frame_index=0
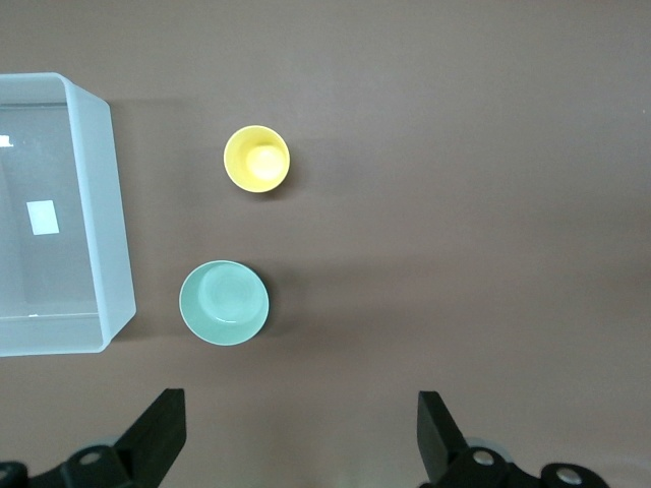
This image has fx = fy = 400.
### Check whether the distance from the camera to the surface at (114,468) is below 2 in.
no

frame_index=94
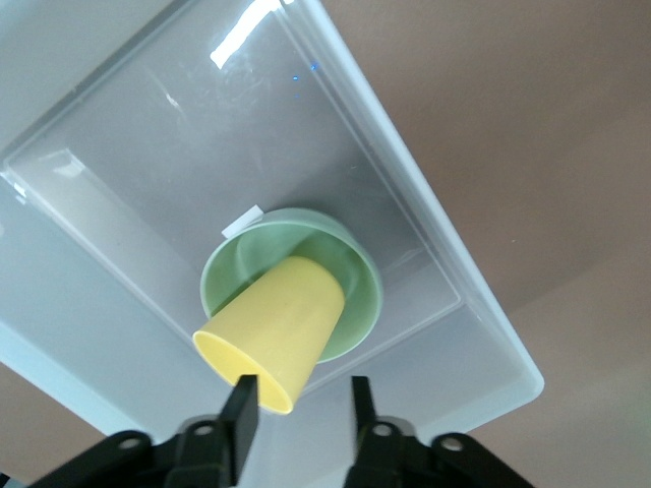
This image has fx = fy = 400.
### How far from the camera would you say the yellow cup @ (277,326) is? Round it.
9 in

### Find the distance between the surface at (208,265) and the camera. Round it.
10 in

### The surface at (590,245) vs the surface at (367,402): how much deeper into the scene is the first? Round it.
7 in

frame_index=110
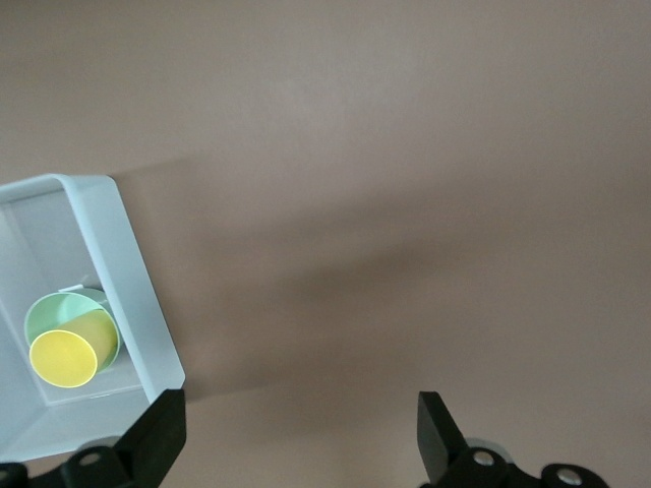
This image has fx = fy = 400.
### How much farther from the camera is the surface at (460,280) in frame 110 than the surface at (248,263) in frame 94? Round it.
8 in

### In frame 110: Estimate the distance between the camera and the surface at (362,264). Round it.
20 in

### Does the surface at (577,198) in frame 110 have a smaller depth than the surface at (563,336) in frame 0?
yes

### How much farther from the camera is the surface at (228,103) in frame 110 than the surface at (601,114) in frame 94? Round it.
7 in

